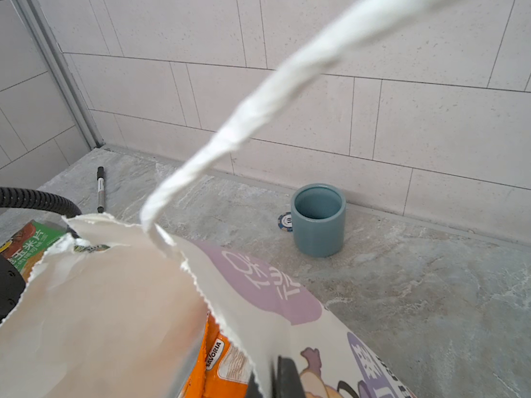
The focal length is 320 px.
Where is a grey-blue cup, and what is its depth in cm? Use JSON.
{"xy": [317, 201], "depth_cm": 47.9}
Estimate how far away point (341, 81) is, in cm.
46.4
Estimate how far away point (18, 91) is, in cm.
66.0
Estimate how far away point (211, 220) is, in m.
0.552
